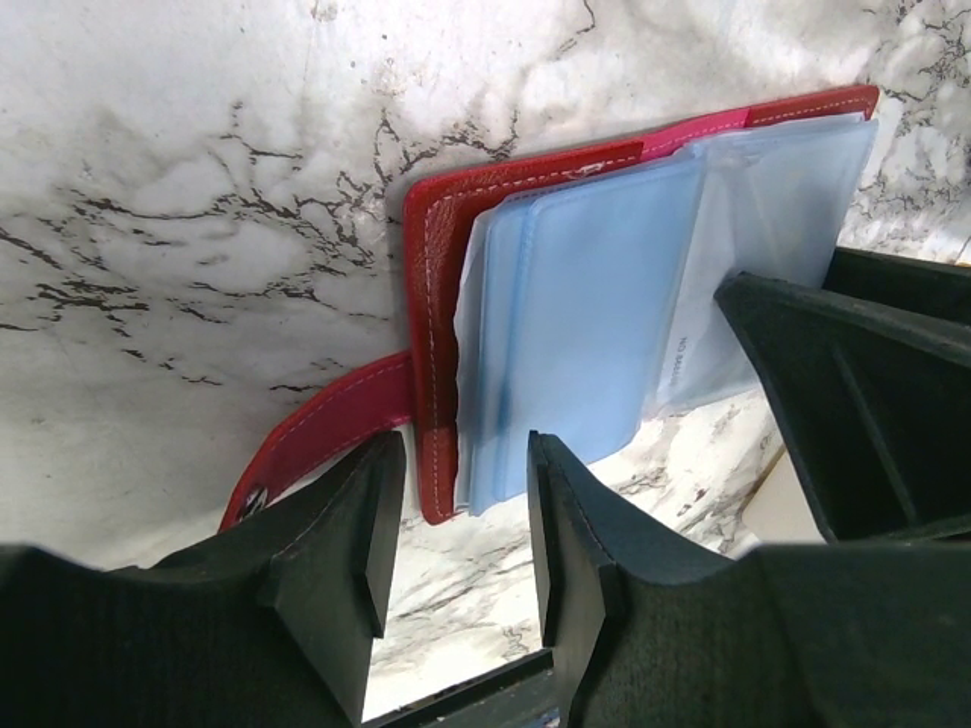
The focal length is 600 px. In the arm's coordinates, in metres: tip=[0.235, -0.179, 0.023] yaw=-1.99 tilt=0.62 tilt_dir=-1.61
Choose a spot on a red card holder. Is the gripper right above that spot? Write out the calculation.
Red card holder: pixel (410, 385)
Where the gripper would land: (453, 435)
Gap right in the image ≈ -0.009 m
Gap up in the image ≈ 0.017 m
Image right, in the arm's axes = (cos(yaw), sin(yaw)) = (cos(-1.99), sin(-1.99)) = (-0.407, -0.913)
Image up, in the arm's axes = (-sin(yaw), cos(yaw)) = (0.913, -0.407)
Move = gap right × image right + gap up × image up = -0.009 × (-0.407, -0.913) + 0.017 × (0.913, -0.407) = (0.019, 0.001) m
Goal = tip + move = (0.235, -0.179) + (0.019, 0.001) = (0.254, -0.178) m
Length of the move = √(0.019² + 0.001²) = 0.019 m
Lined up (within 0.02 m)? 0.019 < 0.02, so yes
